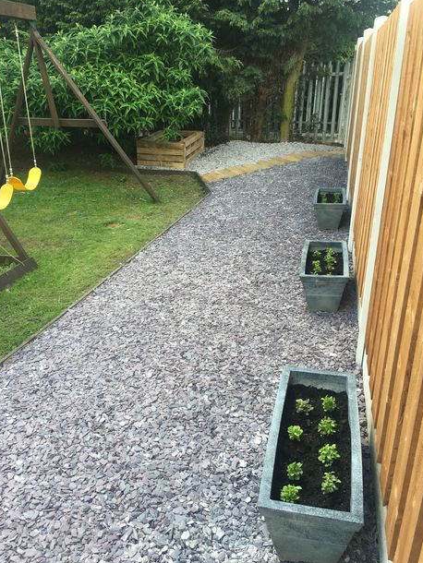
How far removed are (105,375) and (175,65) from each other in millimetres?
7141

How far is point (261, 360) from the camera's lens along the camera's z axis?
3388 millimetres

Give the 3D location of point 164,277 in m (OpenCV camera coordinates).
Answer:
(-0.46, -0.04, 4.84)

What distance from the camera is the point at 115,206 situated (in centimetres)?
731

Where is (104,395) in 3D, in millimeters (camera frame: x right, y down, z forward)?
(-670, 717, 3100)

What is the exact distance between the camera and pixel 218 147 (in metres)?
11.4

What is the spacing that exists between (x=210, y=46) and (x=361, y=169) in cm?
598

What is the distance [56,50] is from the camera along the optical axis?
8734 mm

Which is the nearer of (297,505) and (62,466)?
(297,505)

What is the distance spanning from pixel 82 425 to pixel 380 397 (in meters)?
1.67

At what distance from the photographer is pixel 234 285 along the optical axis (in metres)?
4.59

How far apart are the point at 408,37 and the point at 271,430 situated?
1.88 meters

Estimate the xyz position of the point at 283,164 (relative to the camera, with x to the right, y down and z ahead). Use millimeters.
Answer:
(1387, -2265, 9575)

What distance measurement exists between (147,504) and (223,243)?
3.75 metres

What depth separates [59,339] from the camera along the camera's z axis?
377 centimetres

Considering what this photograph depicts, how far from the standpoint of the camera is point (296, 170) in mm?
9066

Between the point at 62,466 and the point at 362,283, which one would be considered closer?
the point at 62,466

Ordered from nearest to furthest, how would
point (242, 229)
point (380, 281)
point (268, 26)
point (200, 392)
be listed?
point (380, 281) → point (200, 392) → point (242, 229) → point (268, 26)

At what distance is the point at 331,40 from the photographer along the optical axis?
1052 cm

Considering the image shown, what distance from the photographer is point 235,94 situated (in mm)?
10852

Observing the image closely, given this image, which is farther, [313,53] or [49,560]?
[313,53]

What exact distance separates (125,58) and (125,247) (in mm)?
4427

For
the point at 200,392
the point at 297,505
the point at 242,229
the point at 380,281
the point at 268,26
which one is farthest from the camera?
the point at 268,26
